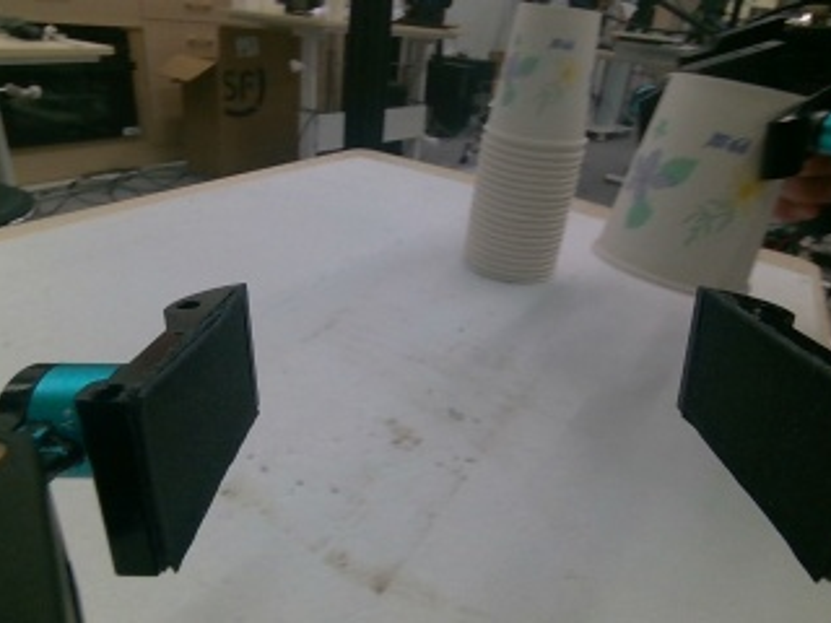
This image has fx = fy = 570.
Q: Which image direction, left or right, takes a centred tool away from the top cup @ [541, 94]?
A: left
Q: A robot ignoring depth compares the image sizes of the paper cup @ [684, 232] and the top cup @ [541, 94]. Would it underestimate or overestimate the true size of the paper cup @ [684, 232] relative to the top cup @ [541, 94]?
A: overestimate
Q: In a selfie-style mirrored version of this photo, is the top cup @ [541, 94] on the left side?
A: yes
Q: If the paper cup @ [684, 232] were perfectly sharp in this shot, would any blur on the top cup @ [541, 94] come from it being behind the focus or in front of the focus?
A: behind the focus
